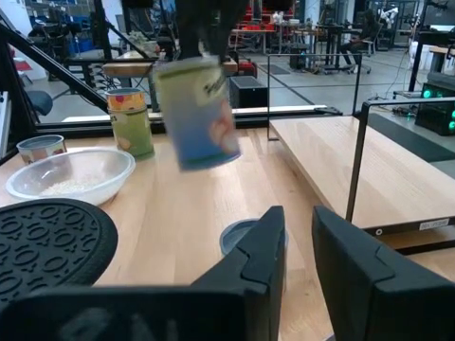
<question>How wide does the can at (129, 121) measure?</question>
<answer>6.2 centimetres</answer>
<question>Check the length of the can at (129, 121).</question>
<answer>9.0 centimetres</answer>
